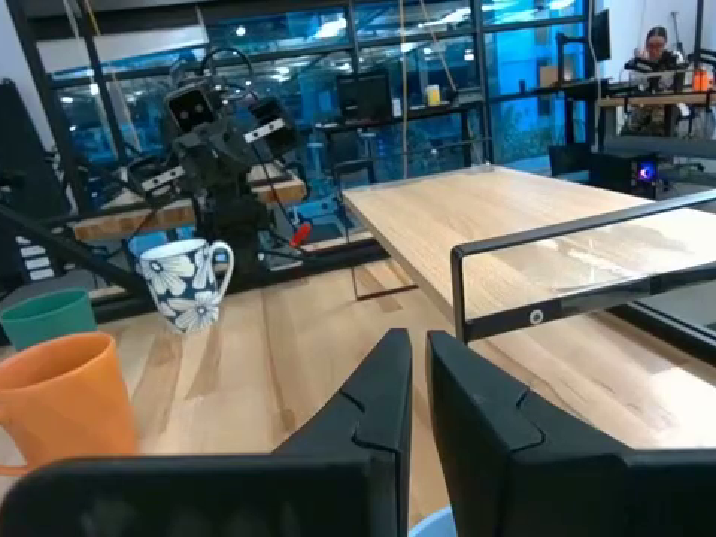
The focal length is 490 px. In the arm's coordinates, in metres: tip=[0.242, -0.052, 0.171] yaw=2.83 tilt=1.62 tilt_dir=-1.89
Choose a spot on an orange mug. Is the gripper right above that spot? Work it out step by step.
Orange mug: pixel (54, 388)
Where the gripper would land: below the image
Error right in the image ≈ -0.254 m
Error up in the image ≈ 0.192 m
Image right, in the arm's axes = (cos(yaw), sin(yaw)) = (cos(2.83), sin(2.83)) = (-0.952, 0.307)
Image up, in the arm's axes = (-sin(yaw), cos(yaw)) = (-0.307, -0.952)
Move = error right × image right + error up × image up = -0.254 × (-0.952, 0.307) + 0.192 × (-0.307, -0.952) = (0.183, -0.261) m
Goal = tip + move = (0.242, -0.052) + (0.183, -0.261) = (0.425, -0.313) m
Length of the move = √(0.183² + (-0.261)²) = 0.319 m
Lined up (within 0.02 m)? 0.319 ≥ 0.02, so no
